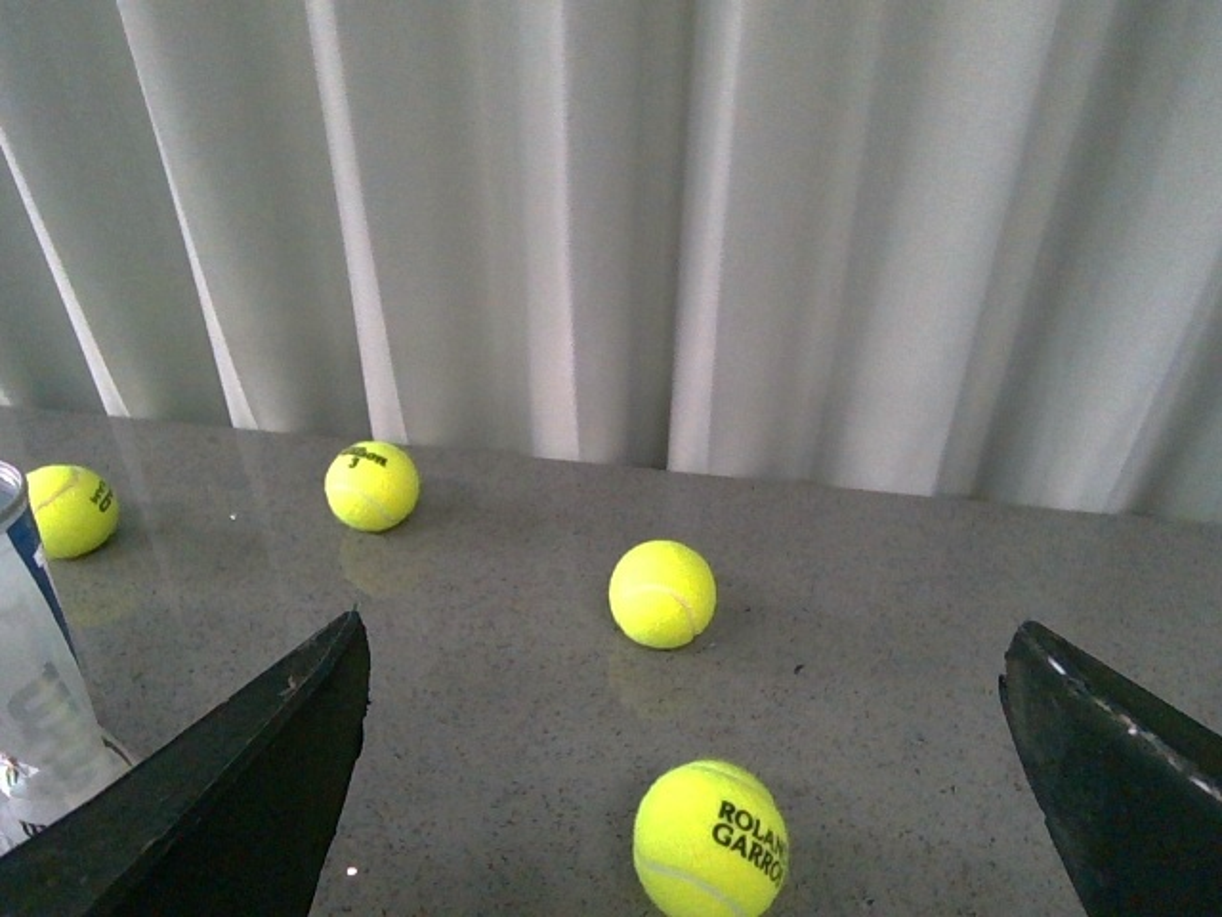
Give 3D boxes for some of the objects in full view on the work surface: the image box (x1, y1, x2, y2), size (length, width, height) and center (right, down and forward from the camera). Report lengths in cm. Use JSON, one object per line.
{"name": "yellow tennis ball", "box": [609, 541, 716, 650], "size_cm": [6.1, 3.7, 6.2], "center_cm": [3.2, 9.4, 46.9]}

